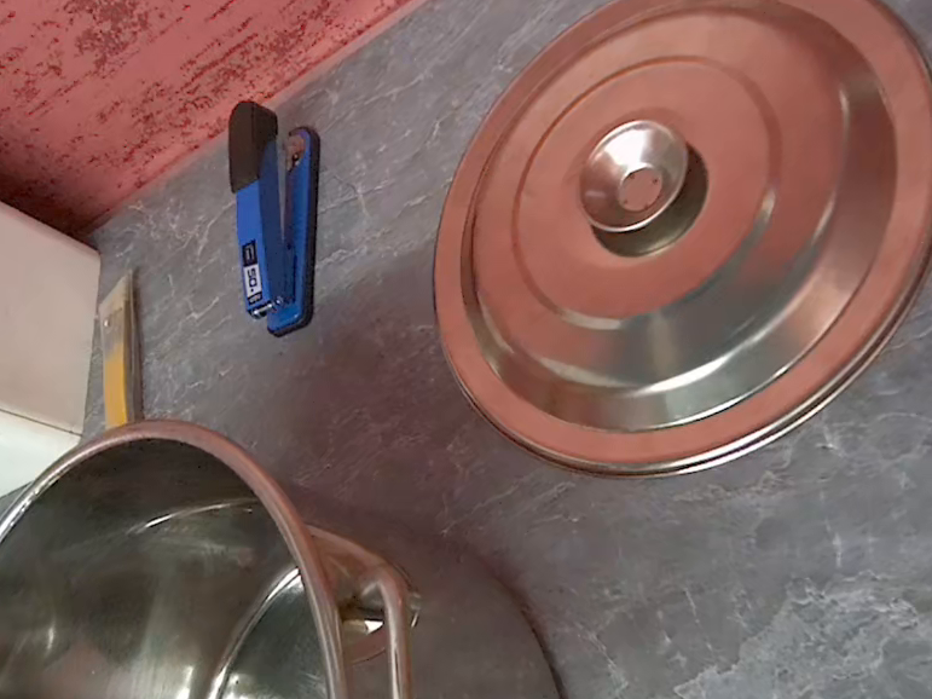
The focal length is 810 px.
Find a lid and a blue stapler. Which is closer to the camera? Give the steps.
Lid: pixel (705, 173), depth ≈ 38.9 cm
Blue stapler: pixel (270, 163), depth ≈ 56.3 cm
Depths: 38.9 < 56.3
Closer: lid
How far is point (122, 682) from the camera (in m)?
0.439
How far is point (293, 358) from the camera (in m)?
0.550
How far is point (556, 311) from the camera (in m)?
0.417
